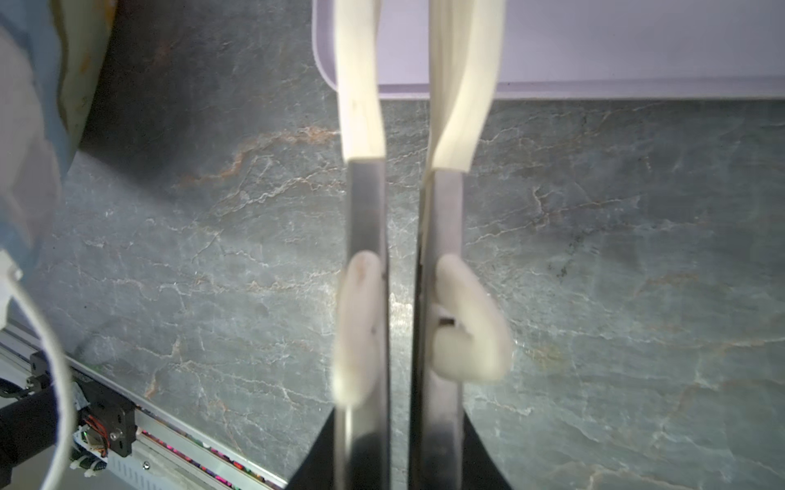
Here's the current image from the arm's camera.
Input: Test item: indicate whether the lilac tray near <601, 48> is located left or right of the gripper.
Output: Right.
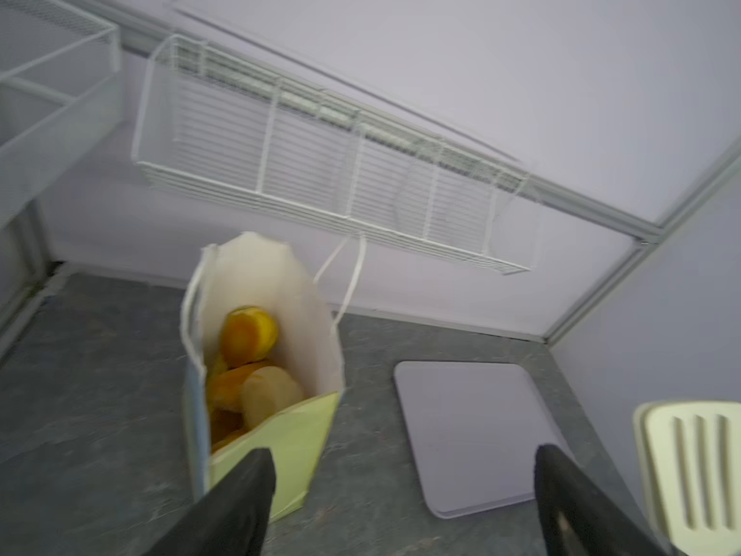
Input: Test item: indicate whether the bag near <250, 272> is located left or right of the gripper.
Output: Left.
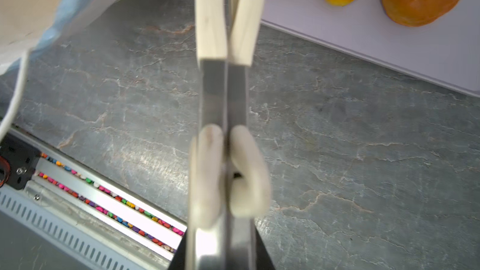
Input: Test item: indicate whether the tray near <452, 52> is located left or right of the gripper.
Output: Right.
